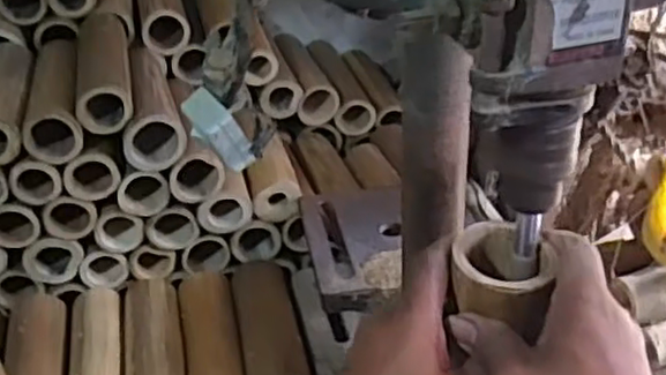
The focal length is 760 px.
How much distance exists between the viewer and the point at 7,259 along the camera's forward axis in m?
0.754

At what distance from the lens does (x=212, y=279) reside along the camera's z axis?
2.671 feet

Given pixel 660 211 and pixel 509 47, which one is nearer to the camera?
pixel 509 47

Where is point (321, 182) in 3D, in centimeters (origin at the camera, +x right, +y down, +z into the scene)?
(-1.4, -0.6, 87.6)

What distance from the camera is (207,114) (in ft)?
1.614

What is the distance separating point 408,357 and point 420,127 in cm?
17.4

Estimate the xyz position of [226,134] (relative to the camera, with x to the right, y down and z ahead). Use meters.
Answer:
(-0.069, -0.035, 0.494)

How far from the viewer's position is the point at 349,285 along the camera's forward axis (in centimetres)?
67.0

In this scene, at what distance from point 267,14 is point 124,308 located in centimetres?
46.3

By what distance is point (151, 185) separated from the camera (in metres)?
0.745

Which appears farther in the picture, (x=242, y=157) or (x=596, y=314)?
(x=242, y=157)

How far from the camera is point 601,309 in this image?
0.390 meters

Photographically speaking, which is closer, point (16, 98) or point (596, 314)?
point (596, 314)

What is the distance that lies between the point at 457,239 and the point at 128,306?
1.480ft

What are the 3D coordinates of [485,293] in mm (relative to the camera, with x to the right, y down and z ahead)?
(82, 57, 421)

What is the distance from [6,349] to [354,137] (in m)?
0.487

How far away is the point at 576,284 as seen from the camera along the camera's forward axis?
0.402 m

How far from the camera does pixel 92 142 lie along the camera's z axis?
0.708 meters

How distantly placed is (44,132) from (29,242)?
0.396 feet

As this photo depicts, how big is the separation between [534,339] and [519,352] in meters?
0.017

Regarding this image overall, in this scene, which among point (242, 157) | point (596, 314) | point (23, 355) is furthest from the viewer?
point (23, 355)

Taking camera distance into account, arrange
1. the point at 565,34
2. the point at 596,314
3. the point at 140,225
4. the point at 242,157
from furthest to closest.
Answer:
the point at 140,225 → the point at 242,157 → the point at 596,314 → the point at 565,34

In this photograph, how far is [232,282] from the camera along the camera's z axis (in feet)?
2.688
